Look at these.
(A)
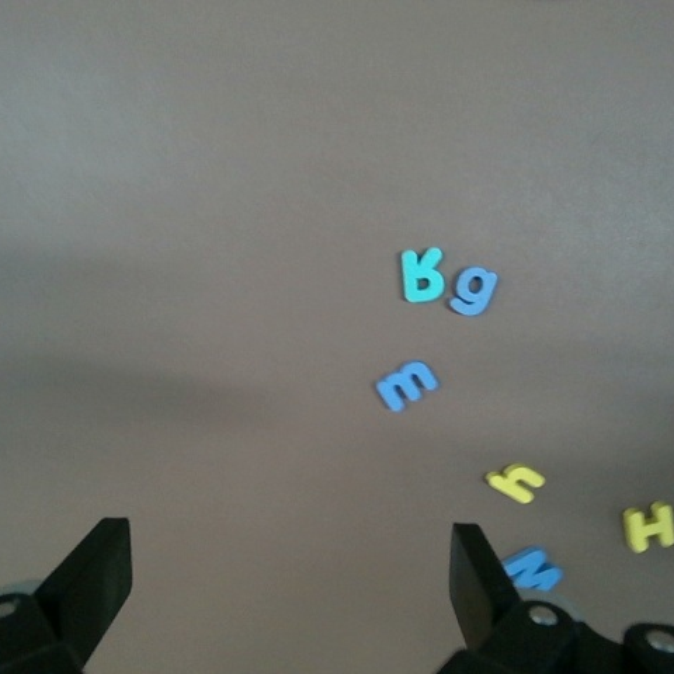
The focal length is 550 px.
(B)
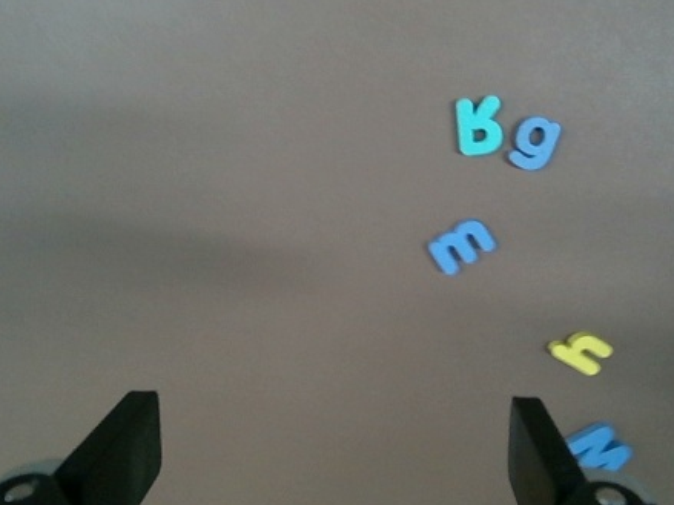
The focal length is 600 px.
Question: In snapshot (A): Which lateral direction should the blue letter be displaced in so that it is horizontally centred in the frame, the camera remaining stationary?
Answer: left

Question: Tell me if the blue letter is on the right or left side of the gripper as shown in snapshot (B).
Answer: right

